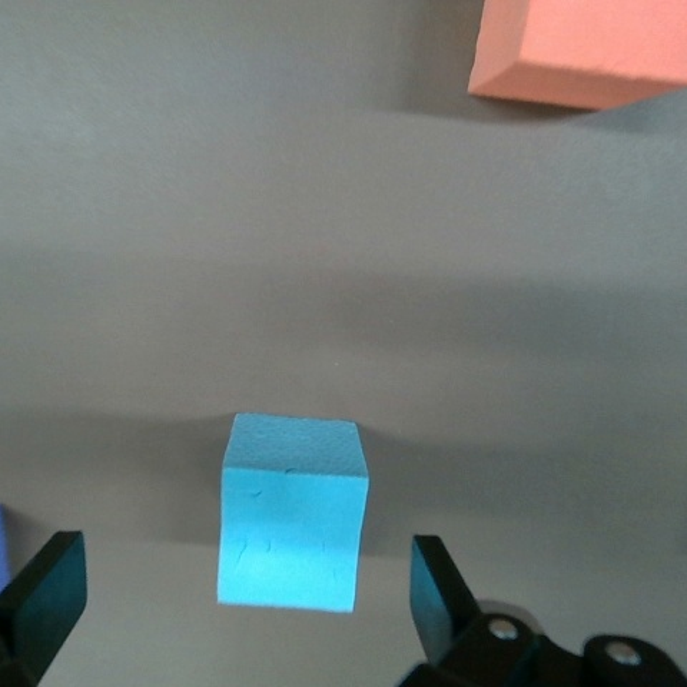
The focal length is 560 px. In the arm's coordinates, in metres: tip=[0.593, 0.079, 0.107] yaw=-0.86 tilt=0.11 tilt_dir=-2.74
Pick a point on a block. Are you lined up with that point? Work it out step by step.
Block: at (294, 471)
Where the gripper would land: (266, 461)
Error right in the image ~ 0.011 m
Error up in the image ~ -0.002 m
Image right, in the arm's axes = (cos(yaw), sin(yaw)) = (cos(-0.86), sin(-0.86)) = (0.652, -0.758)
Image up, in the arm's axes = (-sin(yaw), cos(yaw)) = (0.758, 0.652)
Move = error right * image right + error up * image up = 0.011 * (0.652, -0.758) + (-0.002) * (0.758, 0.652) = (0.006, -0.010) m
Goal = tip + move = (0.593, 0.079) + (0.006, -0.010) = (0.599, 0.069) m
Length of the move = sqrt(0.006**2 + (-0.010)**2) = 0.012 m
Lined up (within 0.02 m)? 0.012 < 0.02, so yes
